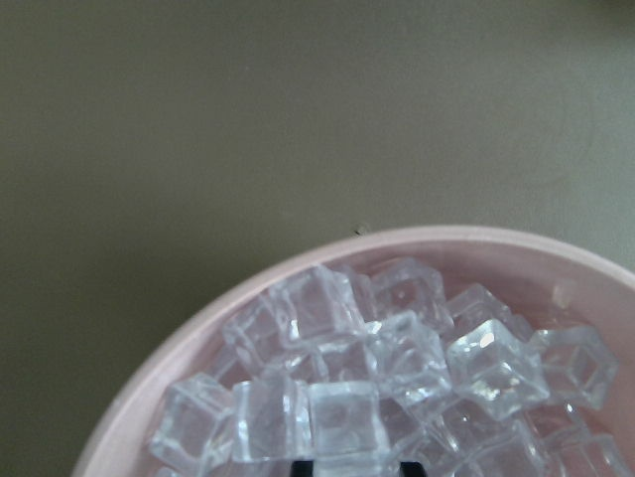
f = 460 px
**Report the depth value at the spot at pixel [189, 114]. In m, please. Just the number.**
0.199

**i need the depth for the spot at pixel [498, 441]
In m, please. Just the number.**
0.174

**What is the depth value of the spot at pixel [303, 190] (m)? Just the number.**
0.206

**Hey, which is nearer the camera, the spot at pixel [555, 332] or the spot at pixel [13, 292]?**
spot at pixel [555, 332]

